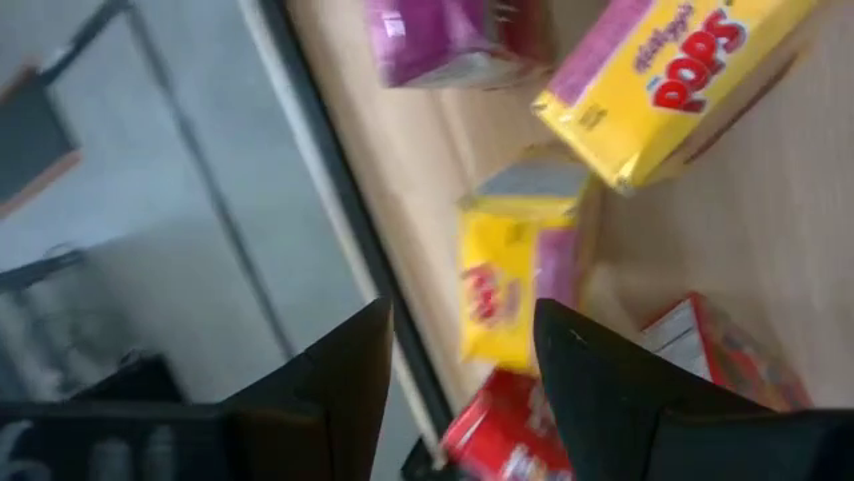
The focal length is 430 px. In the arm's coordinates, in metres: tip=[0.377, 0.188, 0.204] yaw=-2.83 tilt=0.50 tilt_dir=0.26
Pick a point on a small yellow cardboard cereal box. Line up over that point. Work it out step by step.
Small yellow cardboard cereal box: pixel (529, 221)
Spot straight below the gripper: (518, 268)
Offset right in the image ≈ 0.002 m
Offset up in the image ≈ 0.016 m
Image right, in the arm's axes = (cos(yaw), sin(yaw)) = (cos(-2.83), sin(-2.83)) = (-0.952, -0.307)
Image up, in the arm's axes = (-sin(yaw), cos(yaw)) = (0.307, -0.952)
Move = offset right · image right + offset up · image up = 0.002 · (-0.952, -0.307) + 0.016 · (0.307, -0.952) = (0.003, -0.016) m
Goal = tip + move = (0.377, 0.188) + (0.003, -0.016) = (0.380, 0.172) m
Distance to move = √(0.003² + (-0.016)²) = 0.016 m
Lined up before the move (within 0.02 m)? 0.016 < 0.02, so yes
